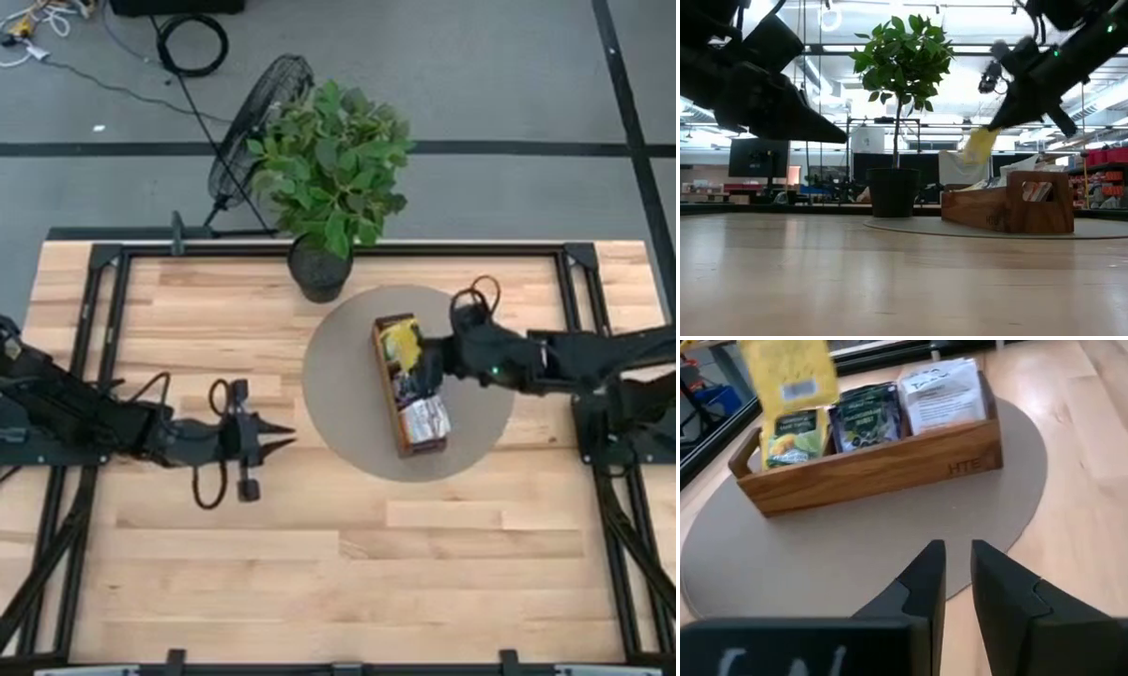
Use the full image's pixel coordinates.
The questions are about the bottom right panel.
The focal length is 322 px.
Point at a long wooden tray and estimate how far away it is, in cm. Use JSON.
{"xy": [877, 468], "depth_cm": 28.9}
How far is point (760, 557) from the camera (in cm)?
27.8
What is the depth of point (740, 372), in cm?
245.9
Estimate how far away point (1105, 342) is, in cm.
43.9
